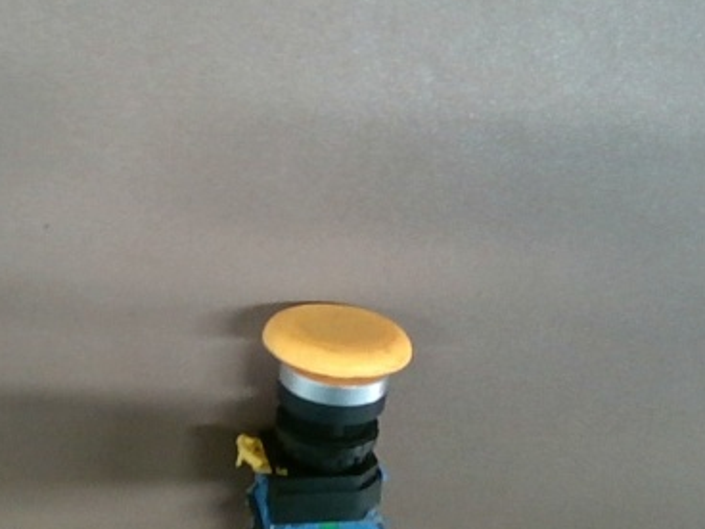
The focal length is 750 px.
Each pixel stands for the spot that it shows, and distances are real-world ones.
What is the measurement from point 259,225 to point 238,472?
0.074 meters

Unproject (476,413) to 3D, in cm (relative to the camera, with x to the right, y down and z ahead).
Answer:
(3.8, 4.6, 23.2)

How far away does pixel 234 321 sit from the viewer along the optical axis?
204mm

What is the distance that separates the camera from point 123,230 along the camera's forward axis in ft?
0.620

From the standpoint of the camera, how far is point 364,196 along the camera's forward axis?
20.6 cm

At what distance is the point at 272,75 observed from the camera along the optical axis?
19.1 cm

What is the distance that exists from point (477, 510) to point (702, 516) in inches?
3.38

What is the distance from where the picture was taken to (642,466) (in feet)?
0.836

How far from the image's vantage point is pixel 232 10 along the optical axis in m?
0.184

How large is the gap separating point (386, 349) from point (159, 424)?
7.0 cm

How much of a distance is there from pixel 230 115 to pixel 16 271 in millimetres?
68

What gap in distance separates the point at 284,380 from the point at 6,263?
0.254ft

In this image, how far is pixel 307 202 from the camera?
20.1 cm

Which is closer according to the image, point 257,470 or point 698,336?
point 257,470

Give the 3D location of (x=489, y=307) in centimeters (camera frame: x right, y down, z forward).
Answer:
(4.0, 1.3, 22.5)

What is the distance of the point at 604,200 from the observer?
22.6 cm

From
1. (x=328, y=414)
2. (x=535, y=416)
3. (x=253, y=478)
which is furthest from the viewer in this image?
(x=535, y=416)

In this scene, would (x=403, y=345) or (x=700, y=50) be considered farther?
(x=700, y=50)

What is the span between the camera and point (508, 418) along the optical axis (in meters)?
0.236

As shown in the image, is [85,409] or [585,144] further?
[585,144]

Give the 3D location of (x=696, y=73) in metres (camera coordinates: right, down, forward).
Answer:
(0.097, -0.054, 0.224)

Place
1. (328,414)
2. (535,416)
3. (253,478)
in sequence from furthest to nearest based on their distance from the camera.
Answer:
(535,416), (253,478), (328,414)

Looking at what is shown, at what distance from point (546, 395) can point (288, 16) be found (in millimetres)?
138
